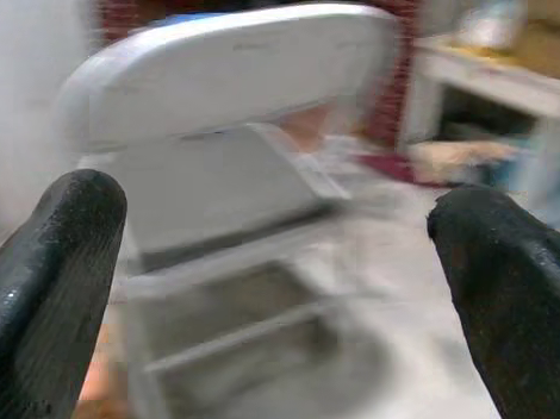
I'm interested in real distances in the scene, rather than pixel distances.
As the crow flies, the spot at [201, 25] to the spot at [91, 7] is 52.4 centimetres.
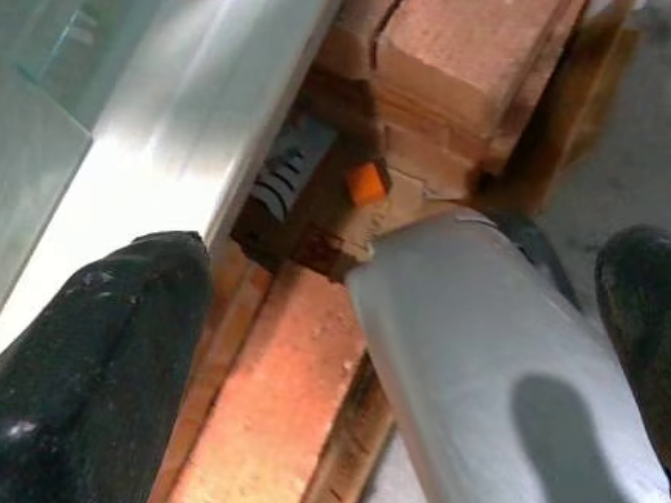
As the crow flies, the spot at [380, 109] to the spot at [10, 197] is 27.7 centimetres.
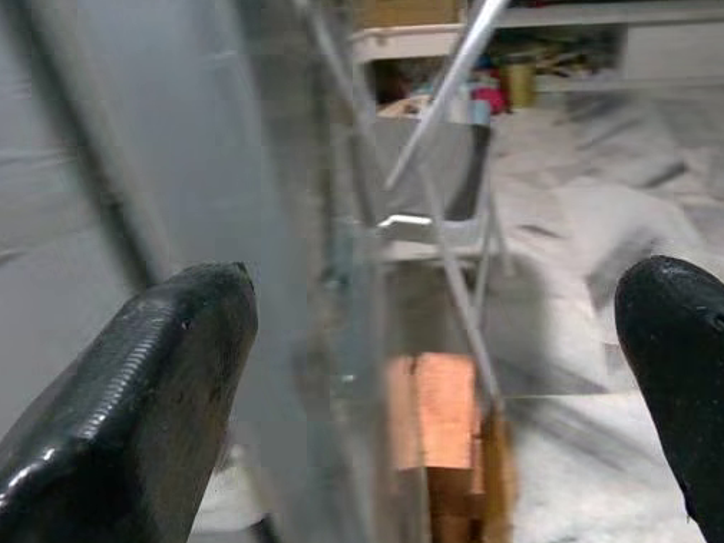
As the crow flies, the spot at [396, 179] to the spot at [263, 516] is 64.3 centimetres.
